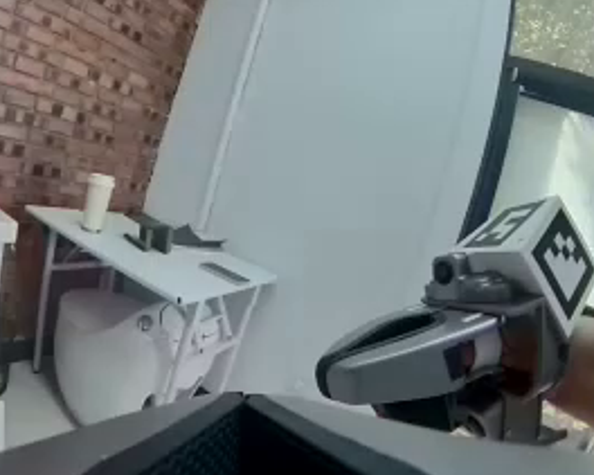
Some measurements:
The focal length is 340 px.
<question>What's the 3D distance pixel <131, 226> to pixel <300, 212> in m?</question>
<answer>0.75 metres</answer>
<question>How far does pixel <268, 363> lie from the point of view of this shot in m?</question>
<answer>1.54 metres</answer>
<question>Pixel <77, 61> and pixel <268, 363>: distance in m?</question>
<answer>1.67 metres</answer>
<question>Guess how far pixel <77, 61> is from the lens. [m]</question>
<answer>1.22 metres</answer>
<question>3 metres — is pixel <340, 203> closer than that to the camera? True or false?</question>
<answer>True</answer>
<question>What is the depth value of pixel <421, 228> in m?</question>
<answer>1.36 metres</answer>
